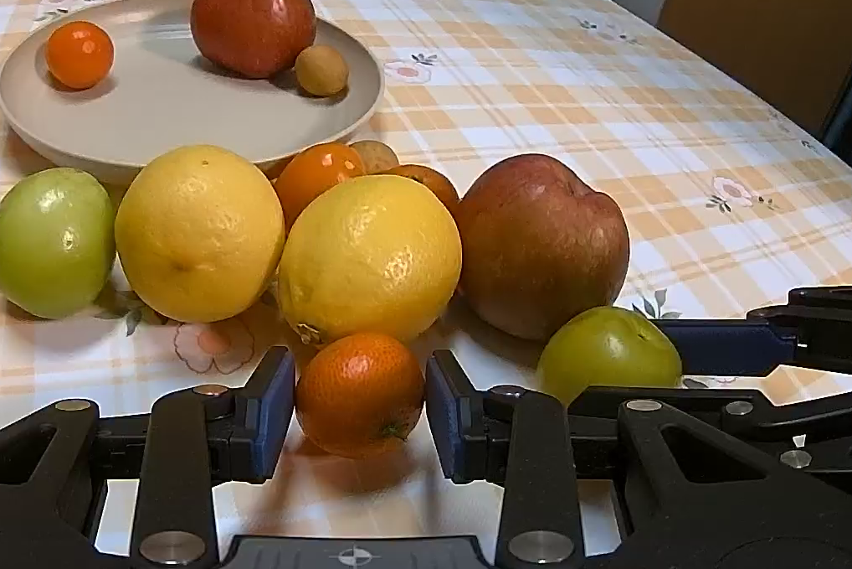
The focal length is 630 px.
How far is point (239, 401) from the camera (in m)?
0.115
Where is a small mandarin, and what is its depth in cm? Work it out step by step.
Location: (359, 394)
Opposite edges: (355, 334), (367, 455)
Span in the image = √((367 - 355)² + (455 - 334)²) = 122 px
Real span ≈ 3.1 cm
Depth = focal length × real span / span in the image = 630 × 3.1 / 122 = 16.0 cm
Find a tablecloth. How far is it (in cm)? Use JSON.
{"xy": [663, 117], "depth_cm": 39.7}
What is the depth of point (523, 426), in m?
0.096
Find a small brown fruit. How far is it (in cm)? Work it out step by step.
Location: (321, 71)
Opposite edges: (293, 71), (349, 71)
Span in the image = 349 - 293 = 56 px
Real span ≈ 3.0 cm
Depth = focal length × real span / span in the image = 630 × 3.0 / 56 = 33.8 cm
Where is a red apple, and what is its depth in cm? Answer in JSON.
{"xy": [541, 243], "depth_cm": 19.2}
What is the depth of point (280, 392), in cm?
13.0
